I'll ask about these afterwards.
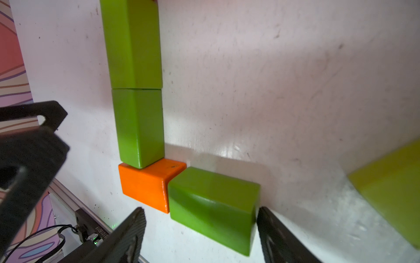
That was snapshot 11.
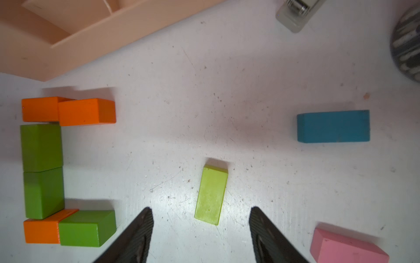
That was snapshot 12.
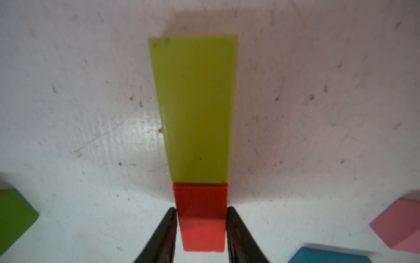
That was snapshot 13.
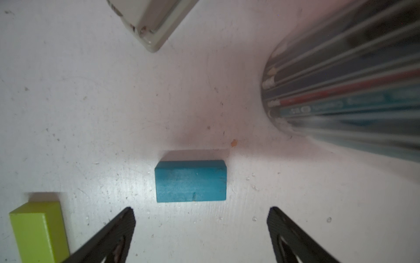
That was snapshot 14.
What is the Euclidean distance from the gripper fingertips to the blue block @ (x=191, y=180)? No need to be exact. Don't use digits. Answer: three centimetres
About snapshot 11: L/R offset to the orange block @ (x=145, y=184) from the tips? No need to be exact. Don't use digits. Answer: left five centimetres
